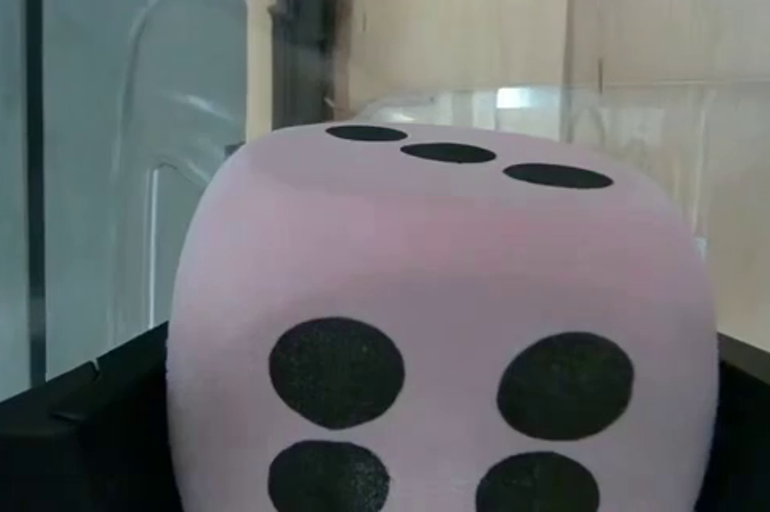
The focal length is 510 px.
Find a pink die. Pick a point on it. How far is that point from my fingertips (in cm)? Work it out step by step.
Where the fingertips would meet: pixel (425, 321), depth ≈ 11.0 cm
Pink die: pixel (443, 346), depth ≈ 6.0 cm
Ahead = object depth - fingertip depth = 6.0 - 11.0 = -5.0 cm
Right of the fingertips ≈ -0.2 cm
Down from the fingertips ≈ -0.6 cm
Total distance = √(ahead² + right² + down²) = √((-5.0)² + (-0.2)² + (-0.6)²) = 5.0 cm
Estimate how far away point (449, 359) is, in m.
0.060
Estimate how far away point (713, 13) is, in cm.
17.0
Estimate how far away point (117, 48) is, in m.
1.360
